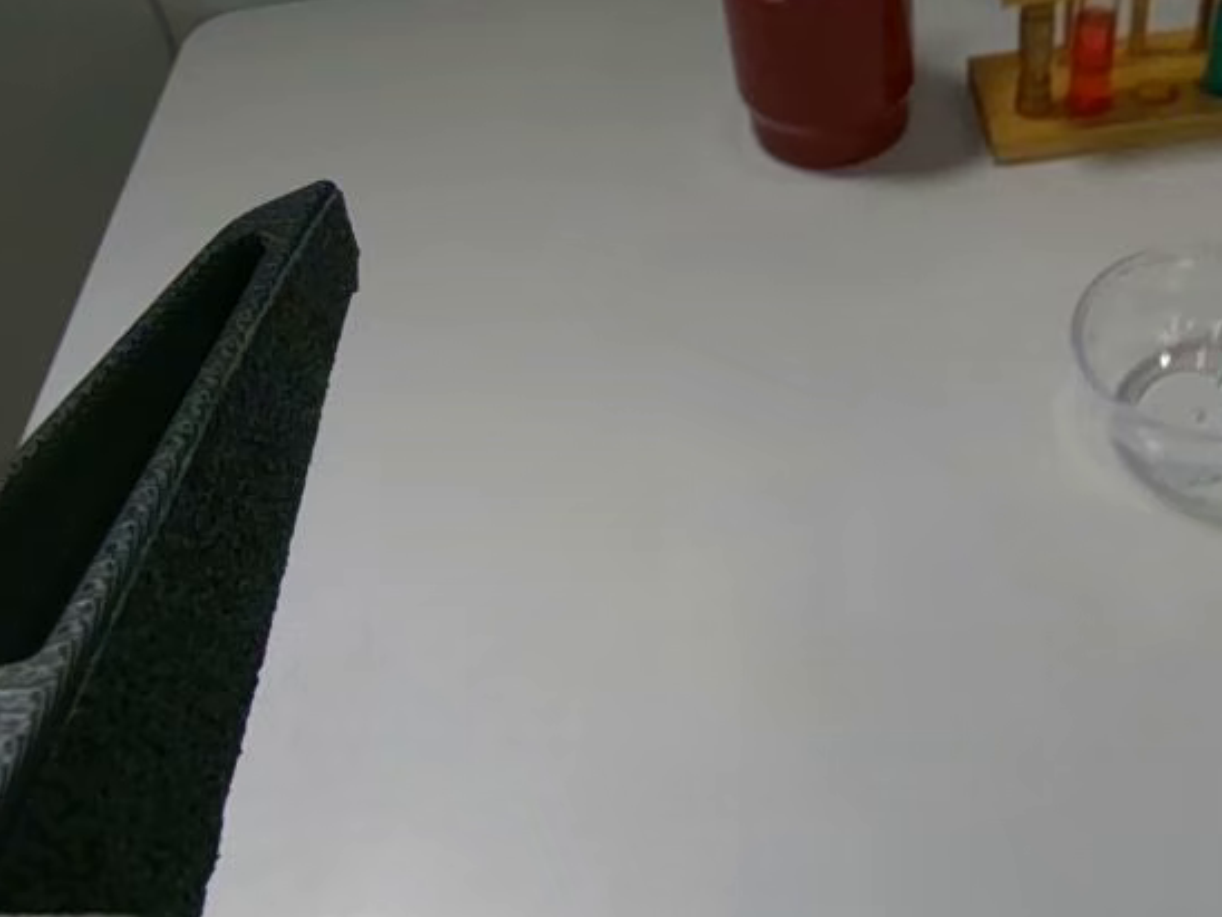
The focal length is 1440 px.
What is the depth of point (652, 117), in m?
0.649
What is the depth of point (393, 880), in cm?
40.3
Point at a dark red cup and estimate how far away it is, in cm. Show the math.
Position in the image: (821, 21)
Endpoints: (729, 33), (909, 30)
Size in pixels = √((909 − 729)² + (33 − 30)²) = 180 px
Actual size ≈ 7.2 cm
Depth = focal length × actual size ÷ size in pixels = 1440 × 7.2 ÷ 180 = 57.6 cm
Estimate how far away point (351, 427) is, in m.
0.532
